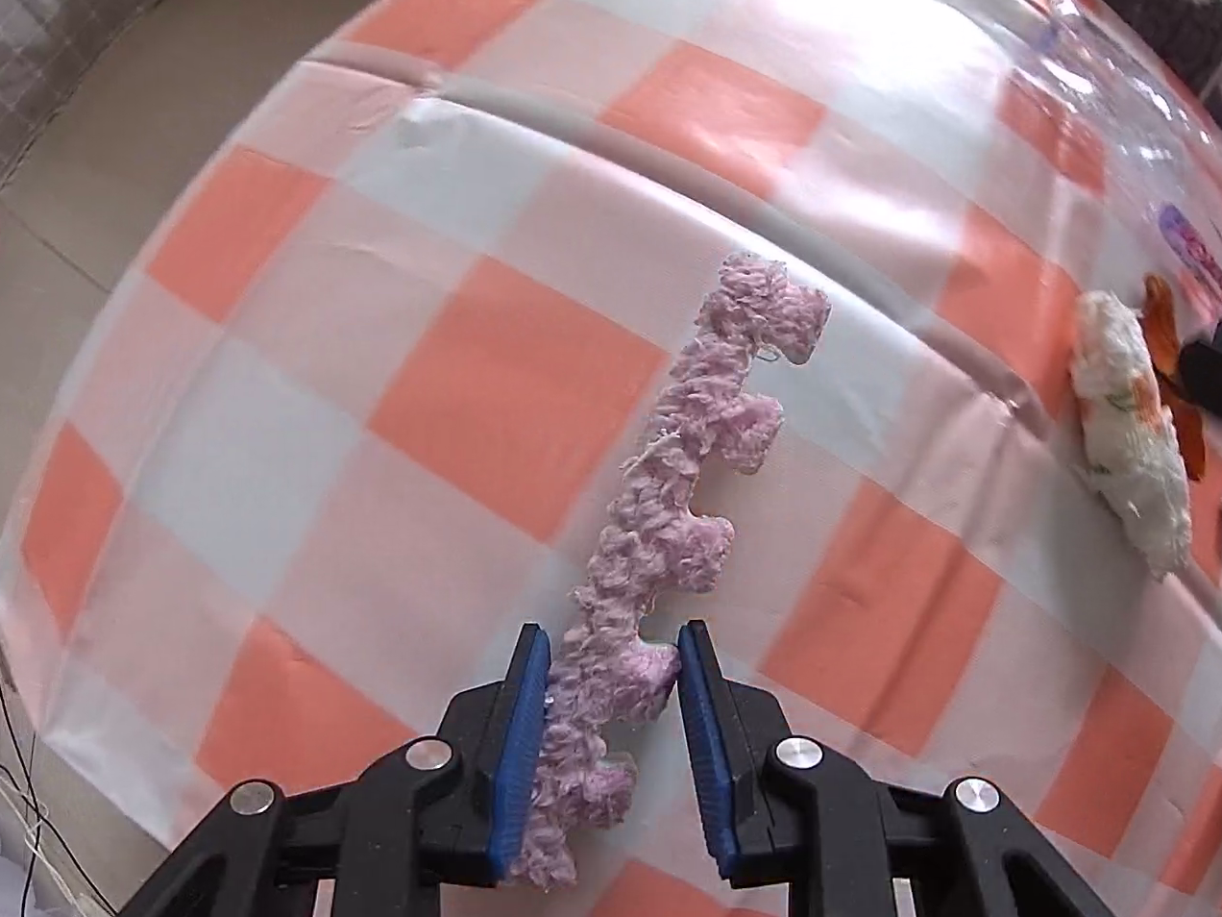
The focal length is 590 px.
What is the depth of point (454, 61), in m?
0.151
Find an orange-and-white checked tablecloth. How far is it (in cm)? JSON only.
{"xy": [453, 401], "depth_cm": 13.7}
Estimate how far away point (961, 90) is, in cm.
15.7
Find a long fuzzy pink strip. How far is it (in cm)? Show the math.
Pixel: (684, 478)
Edges: (594, 548), (702, 592)
Span in the image = √((702 − 594)² + (592 − 548)²) = 117 px
Actual span ≈ 2.3 cm
Distance = focal length × actual span ÷ span in the image = 590 × 2.3 ÷ 117 = 11.6 cm
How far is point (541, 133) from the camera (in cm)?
14.8
